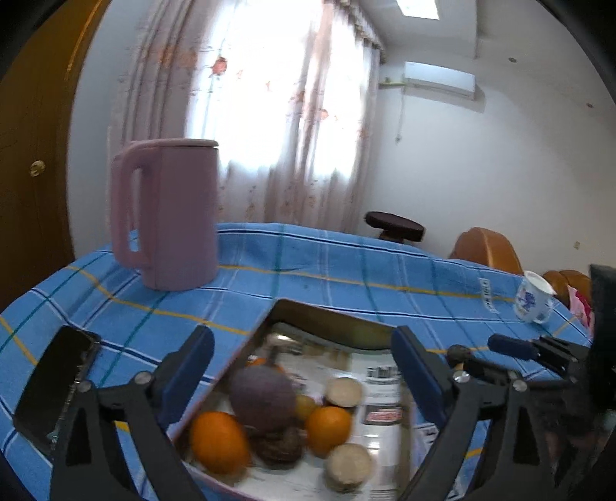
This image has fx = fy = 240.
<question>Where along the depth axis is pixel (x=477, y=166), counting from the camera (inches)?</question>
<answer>71.1 inches.</answer>
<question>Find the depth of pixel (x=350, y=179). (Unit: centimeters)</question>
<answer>214.3 centimeters.</answer>
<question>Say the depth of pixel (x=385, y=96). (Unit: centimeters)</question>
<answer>207.5 centimeters.</answer>
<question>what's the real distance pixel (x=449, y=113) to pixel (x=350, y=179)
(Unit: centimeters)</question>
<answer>142.1 centimeters.</answer>
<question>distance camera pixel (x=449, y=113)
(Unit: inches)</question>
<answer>69.9 inches.</answer>
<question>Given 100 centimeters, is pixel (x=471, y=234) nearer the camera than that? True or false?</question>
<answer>False.</answer>
